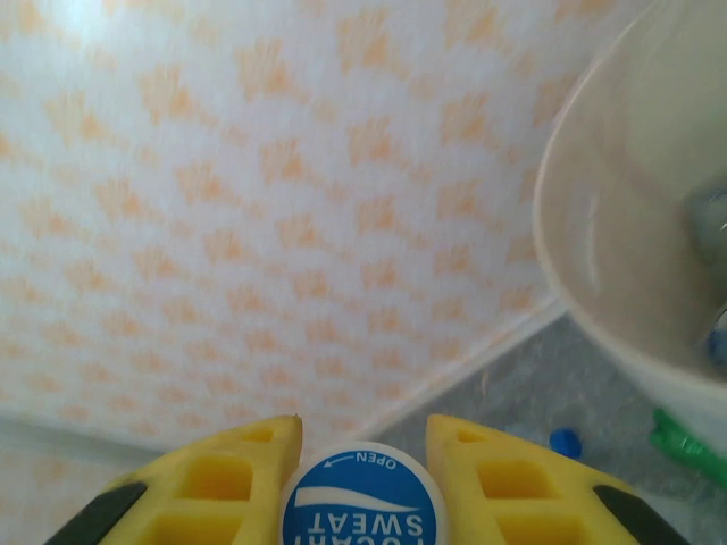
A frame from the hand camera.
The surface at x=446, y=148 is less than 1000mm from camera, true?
yep

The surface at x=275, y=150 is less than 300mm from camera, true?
nope

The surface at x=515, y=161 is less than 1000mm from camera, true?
yep

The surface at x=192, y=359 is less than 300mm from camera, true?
nope

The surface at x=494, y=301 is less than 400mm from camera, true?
nope

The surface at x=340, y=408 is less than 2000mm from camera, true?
yep

